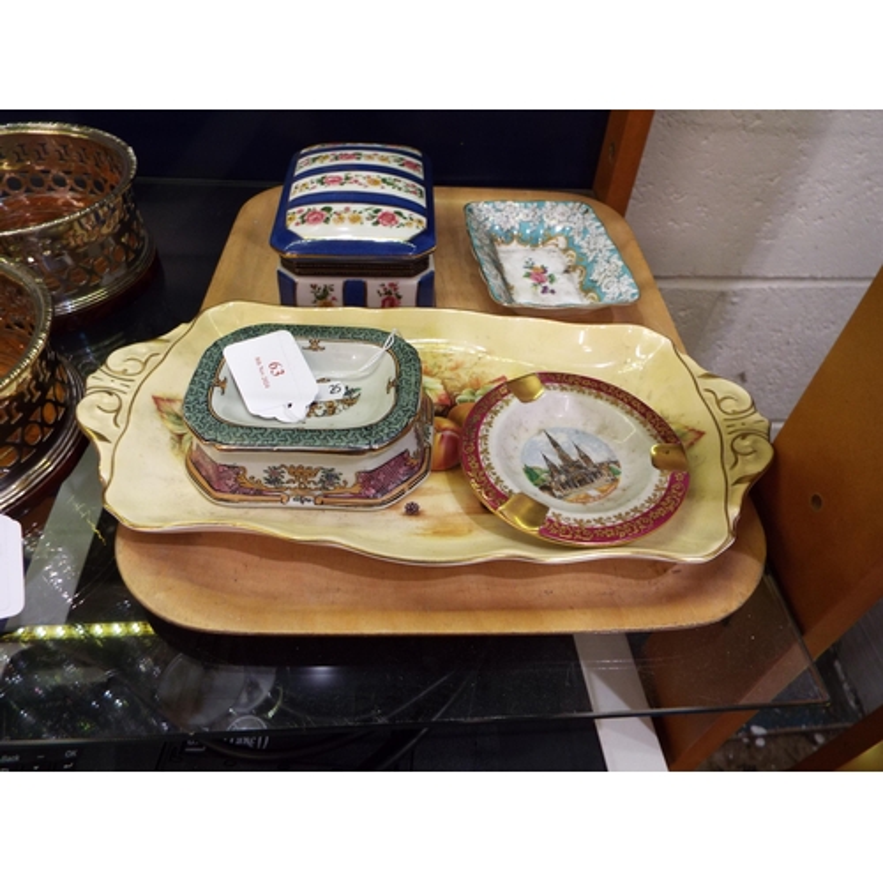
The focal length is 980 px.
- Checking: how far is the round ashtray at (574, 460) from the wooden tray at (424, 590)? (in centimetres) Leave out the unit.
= 10.3
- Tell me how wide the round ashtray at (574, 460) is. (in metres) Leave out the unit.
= 0.115
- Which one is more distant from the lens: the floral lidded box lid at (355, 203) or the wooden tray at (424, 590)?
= floral lidded box lid
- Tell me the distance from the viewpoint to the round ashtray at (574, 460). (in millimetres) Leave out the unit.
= 497
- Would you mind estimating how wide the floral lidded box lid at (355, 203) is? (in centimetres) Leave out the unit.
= 9.1
